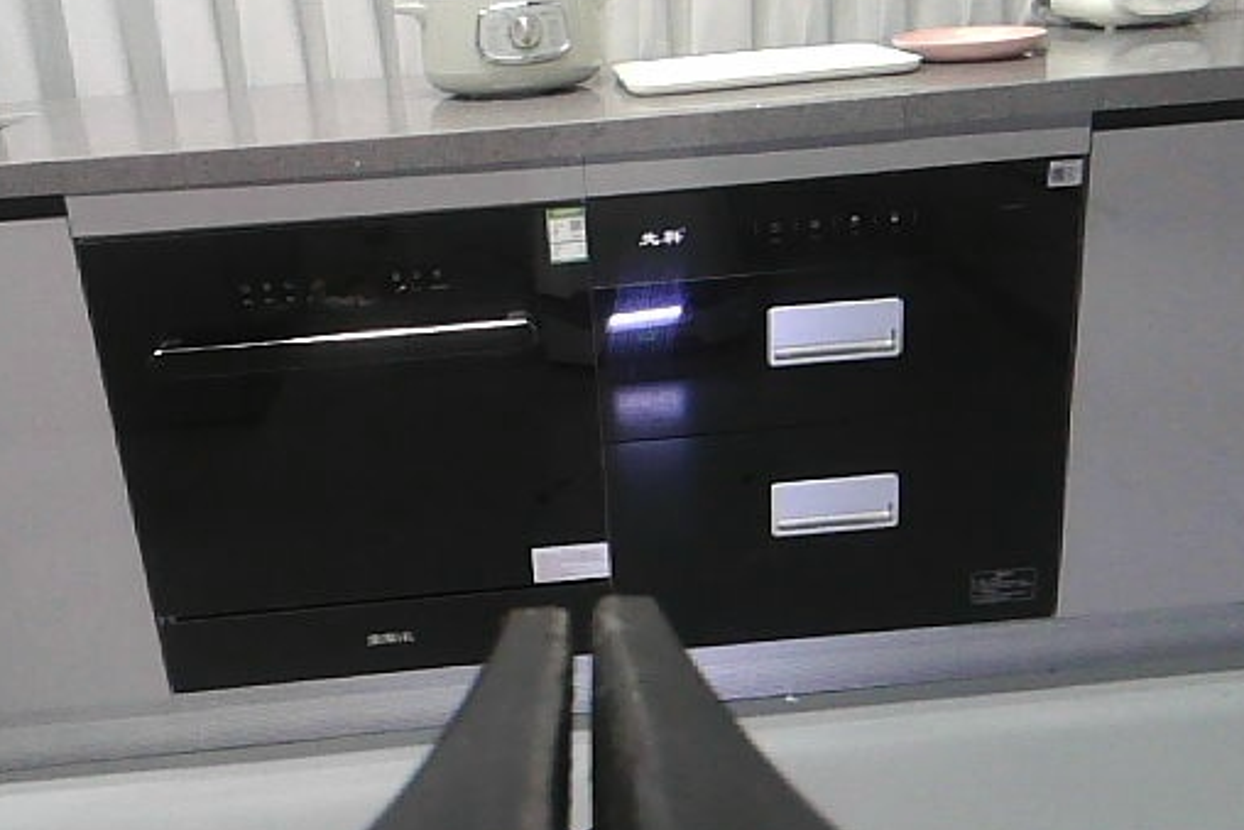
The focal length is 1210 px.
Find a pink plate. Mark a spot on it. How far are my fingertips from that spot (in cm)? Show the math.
Where the fingertips would meet: pixel (573, 680), depth: about 12.0 cm
Pink plate: pixel (939, 45), depth: about 159.3 cm
Ahead = object depth - fingertip depth = 159.3 - 12.0 = 147.3 cm
Right of the fingertips: about 48.1 cm
Down from the fingertips: about -46.7 cm
Distance = sqrt(ahead^2 + right^2 + down^2) = sqrt(147.3^2 + 48.1^2 + (-46.7)^2) = 161.8 cm
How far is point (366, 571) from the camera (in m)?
1.560
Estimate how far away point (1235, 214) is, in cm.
144.7
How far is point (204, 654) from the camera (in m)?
1.589
